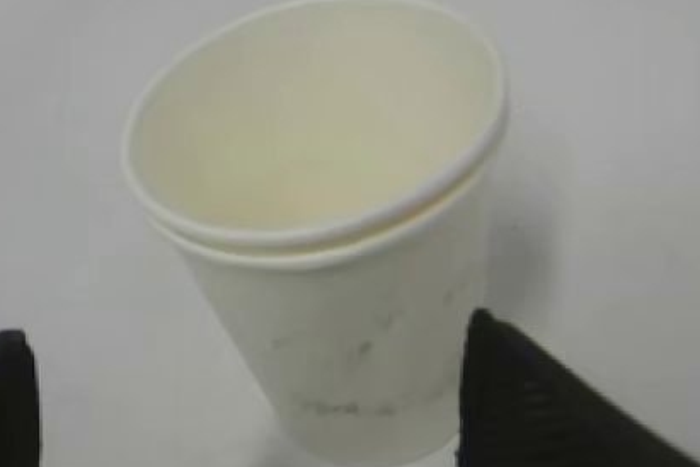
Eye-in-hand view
> What is the two-direction offset between the gripper axis and the cream-white paper cup at (329, 230), in millimeters? Answer in a sentence.
You'd go 13mm right and 14mm up.
> Tell me how much farther the gripper must advance to line up with the cream-white paper cup at (329, 230). Answer in millimeters. Tell me briefly.
The cream-white paper cup at (329, 230): 18mm.
